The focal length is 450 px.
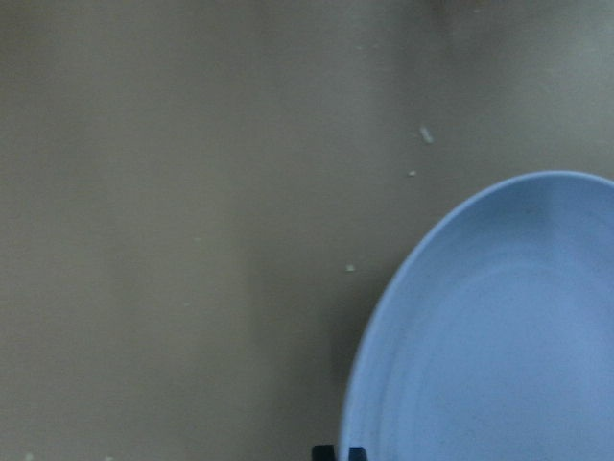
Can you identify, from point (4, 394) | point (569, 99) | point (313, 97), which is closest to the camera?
point (4, 394)

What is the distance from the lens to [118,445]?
6.51 inches

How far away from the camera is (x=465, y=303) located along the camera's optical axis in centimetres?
19.8

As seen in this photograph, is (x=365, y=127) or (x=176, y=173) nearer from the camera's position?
(x=176, y=173)

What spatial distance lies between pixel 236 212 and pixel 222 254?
0.060ft

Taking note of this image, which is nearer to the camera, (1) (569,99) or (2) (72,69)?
(2) (72,69)

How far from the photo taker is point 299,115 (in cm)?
19.5

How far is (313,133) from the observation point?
196 mm

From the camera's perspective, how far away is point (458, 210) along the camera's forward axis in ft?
0.623

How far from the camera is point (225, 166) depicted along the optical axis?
7.27 inches

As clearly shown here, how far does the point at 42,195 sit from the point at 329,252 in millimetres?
114

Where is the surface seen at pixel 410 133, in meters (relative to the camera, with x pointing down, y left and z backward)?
(-0.046, -0.048, -0.208)

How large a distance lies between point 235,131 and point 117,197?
5.4 cm

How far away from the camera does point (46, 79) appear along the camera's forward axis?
6.73 inches

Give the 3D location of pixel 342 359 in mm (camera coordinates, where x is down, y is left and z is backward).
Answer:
(54, -15, -188)

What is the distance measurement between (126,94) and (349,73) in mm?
97

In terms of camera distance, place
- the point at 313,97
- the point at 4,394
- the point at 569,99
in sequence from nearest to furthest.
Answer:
the point at 4,394
the point at 313,97
the point at 569,99

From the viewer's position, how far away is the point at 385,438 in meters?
0.179

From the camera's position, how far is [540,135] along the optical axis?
0.744 feet

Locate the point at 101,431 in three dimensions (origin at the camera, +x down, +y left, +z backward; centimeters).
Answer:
(7.4, 7.6, -16.4)

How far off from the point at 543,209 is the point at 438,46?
9.2 centimetres

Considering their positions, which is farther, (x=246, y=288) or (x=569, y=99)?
(x=569, y=99)
